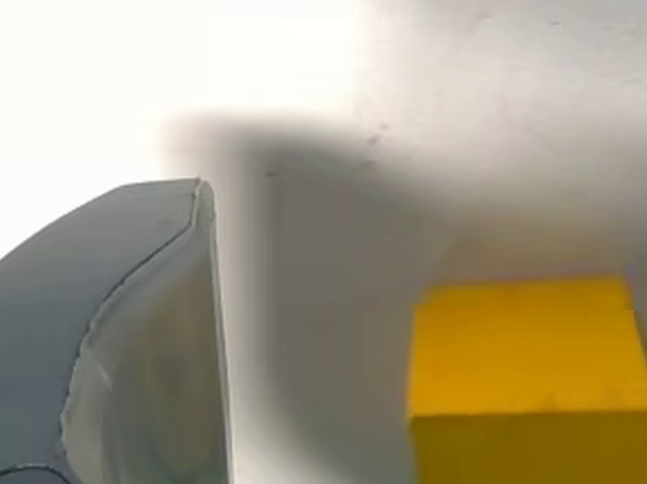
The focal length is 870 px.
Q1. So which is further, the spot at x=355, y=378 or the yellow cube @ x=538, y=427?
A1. The more distant is the spot at x=355, y=378.

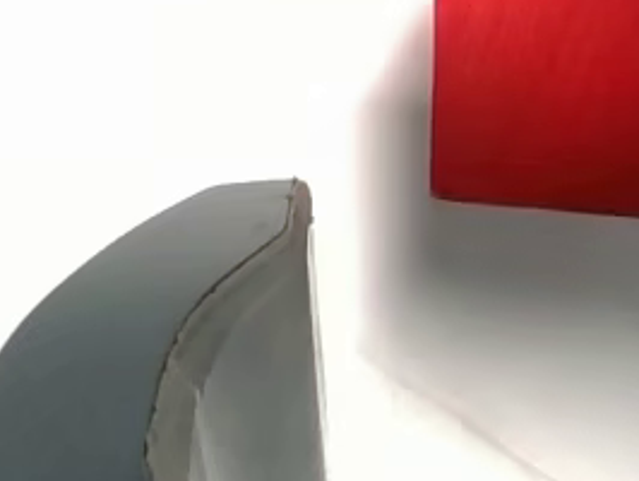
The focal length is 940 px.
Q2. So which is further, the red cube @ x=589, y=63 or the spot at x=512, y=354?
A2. The more distant is the spot at x=512, y=354.

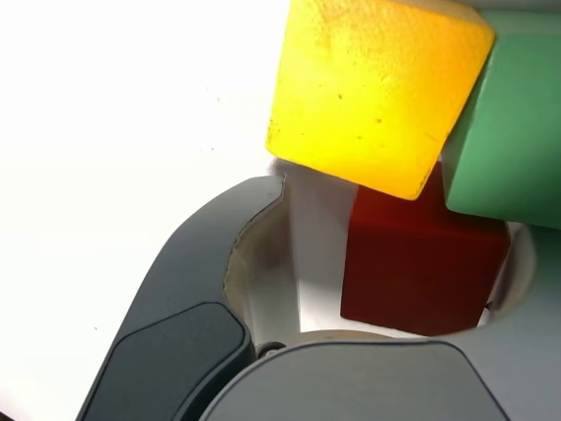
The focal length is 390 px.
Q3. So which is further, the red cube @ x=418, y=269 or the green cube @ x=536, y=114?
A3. The more distant is the red cube.

